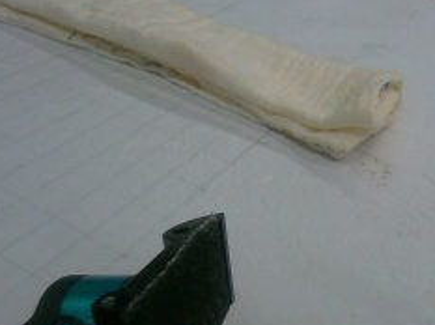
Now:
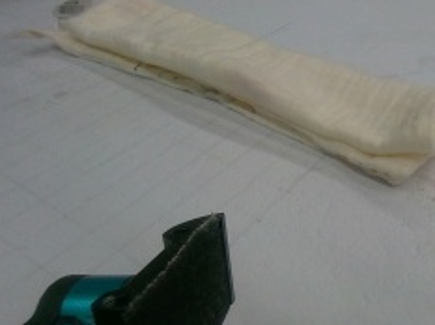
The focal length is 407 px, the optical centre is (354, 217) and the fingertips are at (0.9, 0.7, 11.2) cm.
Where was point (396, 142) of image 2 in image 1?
[339, 118]
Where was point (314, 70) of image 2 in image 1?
[260, 48]
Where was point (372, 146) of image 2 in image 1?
[316, 121]
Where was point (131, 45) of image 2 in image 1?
[65, 12]
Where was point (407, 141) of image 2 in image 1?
[349, 116]
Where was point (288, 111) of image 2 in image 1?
[233, 85]
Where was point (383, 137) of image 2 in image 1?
[327, 113]
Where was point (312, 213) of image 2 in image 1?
[257, 184]
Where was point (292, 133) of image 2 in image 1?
[237, 108]
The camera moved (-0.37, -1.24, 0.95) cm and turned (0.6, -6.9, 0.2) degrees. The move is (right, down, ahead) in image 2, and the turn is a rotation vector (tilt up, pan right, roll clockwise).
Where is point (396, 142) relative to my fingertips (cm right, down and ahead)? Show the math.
Match in image 1: (339, 118)
Lens distortion: small
Without the rotation = (339, 118) rotated by (-0.6, 6.9, -0.2) degrees = (388, 122)
Shift in y = 122 - 142 = -20 px
Pixels from centre = 122 - 217 = -95 px
Depth = (focal length * move down - pixels from centre * move ahead) / shift = (407 * (-1.24) - (-95) * 0.95) / (-20) = (-504.68 - (-90.25)) / (-20) = -414.43 / (-20) = 20.7 cm
Right of the camera = (x - centre x) * depth / focal length = (396 - 354) * 20.7 / 407 = 2.1 cm
Down from the camera = (y - centre y) * depth / focal length = (142 - 217) * 20.7 / 407 = -3.8 cm
Offset = (right, down, depth) - fingertips = (2.1, -3.8, 20.7) - (0.9, 0.7, 11.2) = (1.2, -4.5, 9.5) cm
Between the fingers? no
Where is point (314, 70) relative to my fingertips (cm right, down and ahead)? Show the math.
Match in image 1: (260, 48)
Lens distortion: small
Without the rotation = (260, 48) rotated by (-0.6, 6.9, -0.2) degrees = (310, 57)
Shift in y = 57 - 70 = -13 px
Pixels from centre = 57 - 217 = -160 px
Depth = (focal length * move down - pixels from centre * move ahead) / shift = (407 * (-1.24) - (-160) * 0.95) / (-13) = (-504.68 - (-152)) / (-13) = -352.68 / (-13) = 27.1 cm
Right of the camera = (x - centre x) * depth / focal length = (314 - 354) * 27.1 / 407 = -2.7 cm
Down from the camera = (y - centre y) * depth / focal length = (70 - 217) * 27.1 / 407 = -9.8 cm
Offset = (right, down, depth) - fingertips = (-2.7, -9.8, 27.1) - (0.9, 0.7, 11.2) = (-3.6, -10.5, 15.9) cm
Between the fingers? no
